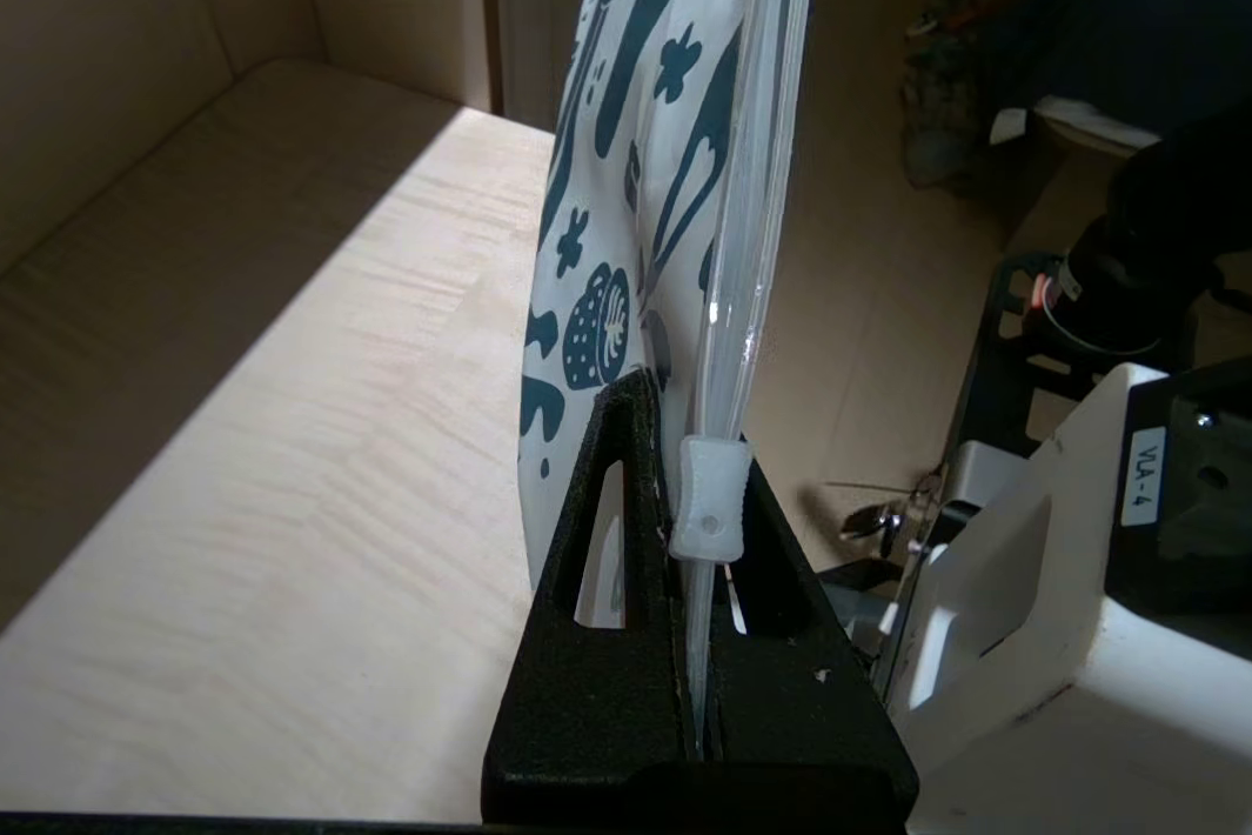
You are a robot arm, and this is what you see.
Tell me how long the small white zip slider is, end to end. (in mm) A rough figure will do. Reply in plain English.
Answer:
The real-world length of the small white zip slider comes to approximately 15 millimeters.
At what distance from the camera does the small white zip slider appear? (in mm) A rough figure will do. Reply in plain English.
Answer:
Seen from the camera, the small white zip slider lies at a depth of 91 millimeters.
